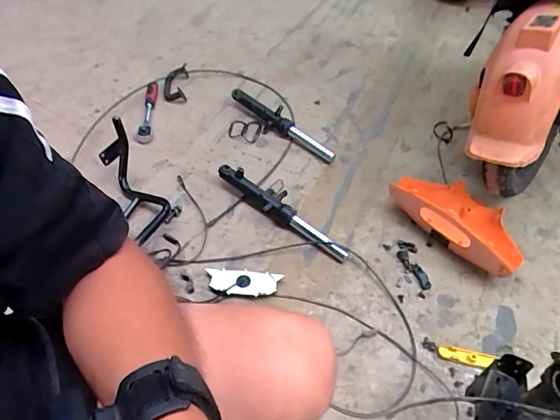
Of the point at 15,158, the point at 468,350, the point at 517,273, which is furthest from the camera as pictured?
the point at 517,273

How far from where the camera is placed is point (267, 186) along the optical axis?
37.34 inches

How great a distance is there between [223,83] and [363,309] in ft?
2.19

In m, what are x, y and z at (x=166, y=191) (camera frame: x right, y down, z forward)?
(-0.249, -0.041, 0.926)

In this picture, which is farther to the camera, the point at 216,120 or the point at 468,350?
the point at 216,120

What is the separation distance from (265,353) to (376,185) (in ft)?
2.35

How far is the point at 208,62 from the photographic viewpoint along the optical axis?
3.793 feet

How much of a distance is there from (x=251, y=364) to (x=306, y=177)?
0.70 metres

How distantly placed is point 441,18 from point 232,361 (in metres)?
1.50

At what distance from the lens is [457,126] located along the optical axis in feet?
3.61

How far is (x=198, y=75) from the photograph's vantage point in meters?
1.13

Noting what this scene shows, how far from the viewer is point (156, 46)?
1216 mm

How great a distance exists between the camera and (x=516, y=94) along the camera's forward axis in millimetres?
726

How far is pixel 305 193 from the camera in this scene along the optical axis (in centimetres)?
92.8

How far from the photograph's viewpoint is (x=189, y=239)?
874mm

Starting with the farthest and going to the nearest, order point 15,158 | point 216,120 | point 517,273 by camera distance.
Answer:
point 216,120 > point 517,273 > point 15,158

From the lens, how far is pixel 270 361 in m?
0.31

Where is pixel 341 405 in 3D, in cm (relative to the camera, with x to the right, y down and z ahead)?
(10.2, 32.6, 69.9)

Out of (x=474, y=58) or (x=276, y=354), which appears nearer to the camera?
(x=276, y=354)

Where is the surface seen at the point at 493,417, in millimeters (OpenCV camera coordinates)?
(179, 174, 353)

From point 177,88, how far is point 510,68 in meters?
0.75

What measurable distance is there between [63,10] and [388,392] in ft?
4.89

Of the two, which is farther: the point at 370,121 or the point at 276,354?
the point at 370,121
